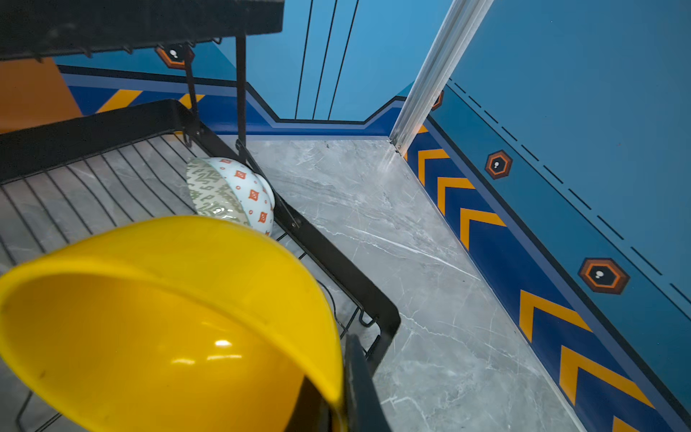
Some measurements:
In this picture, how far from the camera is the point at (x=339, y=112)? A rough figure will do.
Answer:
516 mm.
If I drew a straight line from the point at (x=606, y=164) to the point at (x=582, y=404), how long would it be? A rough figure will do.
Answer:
319 mm.
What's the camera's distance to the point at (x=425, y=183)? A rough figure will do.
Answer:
573 mm.
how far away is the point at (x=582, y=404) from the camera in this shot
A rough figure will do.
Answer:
350 mm.
